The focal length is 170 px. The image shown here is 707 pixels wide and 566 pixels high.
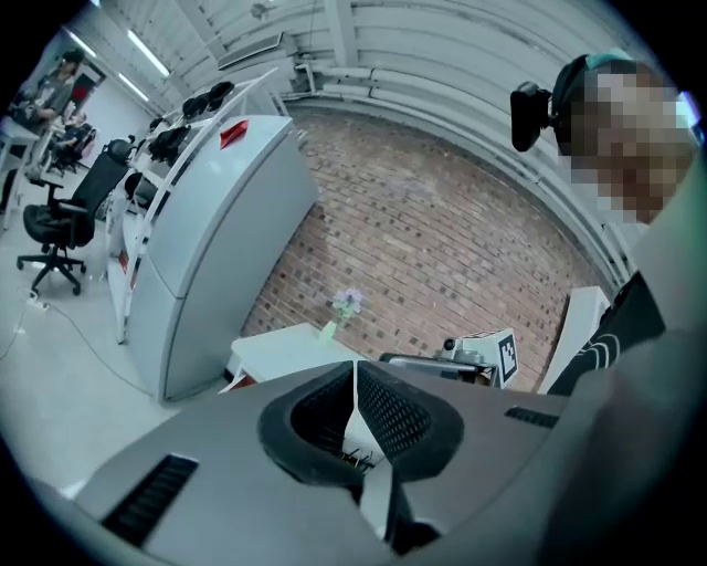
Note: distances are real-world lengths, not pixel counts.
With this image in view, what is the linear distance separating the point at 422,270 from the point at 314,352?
805mm

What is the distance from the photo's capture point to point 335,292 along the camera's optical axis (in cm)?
107.5

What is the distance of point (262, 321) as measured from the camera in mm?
1099

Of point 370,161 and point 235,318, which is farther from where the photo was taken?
point 370,161

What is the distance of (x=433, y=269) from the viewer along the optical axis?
1030 mm

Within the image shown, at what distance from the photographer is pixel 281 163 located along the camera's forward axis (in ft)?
2.13

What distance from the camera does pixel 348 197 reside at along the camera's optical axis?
3.791ft

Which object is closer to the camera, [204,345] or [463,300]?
[204,345]

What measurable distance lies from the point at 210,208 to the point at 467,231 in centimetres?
147.4

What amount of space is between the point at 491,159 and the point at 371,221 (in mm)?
1360

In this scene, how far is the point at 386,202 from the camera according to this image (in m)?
1.12

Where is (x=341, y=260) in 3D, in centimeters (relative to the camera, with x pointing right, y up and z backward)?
(-8.1, 13.1, -109.8)

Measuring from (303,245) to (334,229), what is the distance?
247 mm

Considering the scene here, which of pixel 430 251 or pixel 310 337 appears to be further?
pixel 430 251

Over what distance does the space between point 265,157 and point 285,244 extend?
58.2cm

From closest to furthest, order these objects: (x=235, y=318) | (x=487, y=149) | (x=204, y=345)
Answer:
(x=204, y=345), (x=235, y=318), (x=487, y=149)

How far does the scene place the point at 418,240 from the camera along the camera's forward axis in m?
1.06

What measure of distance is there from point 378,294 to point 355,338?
0.32m

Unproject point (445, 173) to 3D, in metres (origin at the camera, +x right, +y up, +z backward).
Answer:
(0.737, 0.862, -1.111)

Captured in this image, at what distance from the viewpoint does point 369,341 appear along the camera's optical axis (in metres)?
1.01

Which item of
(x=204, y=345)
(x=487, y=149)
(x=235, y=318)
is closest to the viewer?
(x=204, y=345)

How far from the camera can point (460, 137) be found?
1145 mm

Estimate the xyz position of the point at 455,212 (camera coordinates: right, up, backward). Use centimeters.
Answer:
(74.0, 49.1, -106.2)
